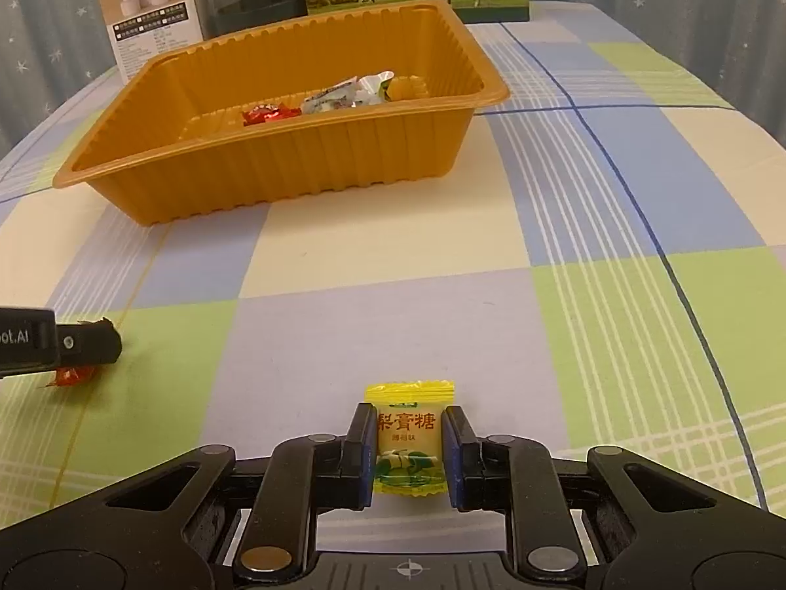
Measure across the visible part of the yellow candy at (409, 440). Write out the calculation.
Physical size ≈ 3.5 cm
Edges: (409, 382), (409, 497)
Size in pixels = 497 - 382 = 115 px
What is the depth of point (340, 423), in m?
0.186
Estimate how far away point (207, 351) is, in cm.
21.6
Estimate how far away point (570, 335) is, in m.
0.204
